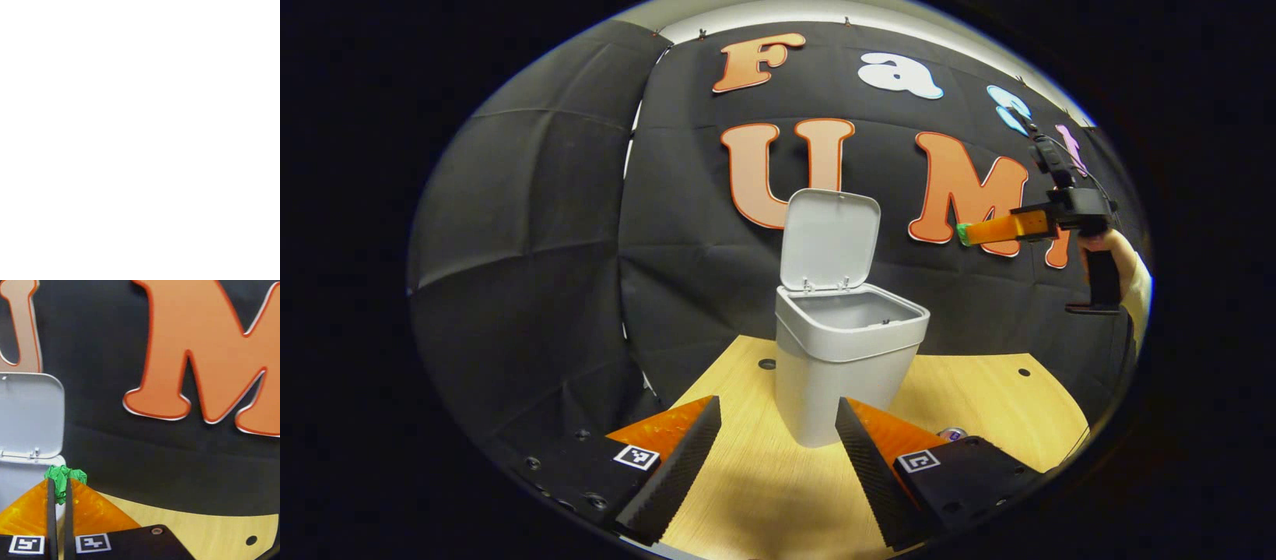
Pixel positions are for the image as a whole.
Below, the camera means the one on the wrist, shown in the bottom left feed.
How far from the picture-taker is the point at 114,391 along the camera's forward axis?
0.386 m

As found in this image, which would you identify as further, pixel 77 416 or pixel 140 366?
pixel 77 416

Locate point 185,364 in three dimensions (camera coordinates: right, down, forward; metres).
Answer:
(0.079, -0.095, 0.325)

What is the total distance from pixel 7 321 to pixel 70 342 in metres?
0.176

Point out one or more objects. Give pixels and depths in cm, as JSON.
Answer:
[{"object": "green paper", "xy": [64, 475], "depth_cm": 14.2}]

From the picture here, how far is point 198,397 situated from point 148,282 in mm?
222

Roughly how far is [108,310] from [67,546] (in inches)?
13.63

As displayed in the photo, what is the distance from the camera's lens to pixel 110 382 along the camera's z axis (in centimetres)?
37.7

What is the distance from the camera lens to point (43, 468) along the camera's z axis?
0.403 meters

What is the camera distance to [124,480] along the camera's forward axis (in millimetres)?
536

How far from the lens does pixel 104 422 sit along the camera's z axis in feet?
1.426

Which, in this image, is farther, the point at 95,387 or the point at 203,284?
the point at 95,387

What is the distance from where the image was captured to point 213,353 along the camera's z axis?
304mm

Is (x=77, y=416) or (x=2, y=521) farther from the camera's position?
(x=77, y=416)

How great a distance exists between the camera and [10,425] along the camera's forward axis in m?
0.333

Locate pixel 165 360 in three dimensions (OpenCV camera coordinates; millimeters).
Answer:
(47, -104, 328)

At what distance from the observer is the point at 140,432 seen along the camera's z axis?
1.401ft

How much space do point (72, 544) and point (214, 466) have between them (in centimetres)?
42.2
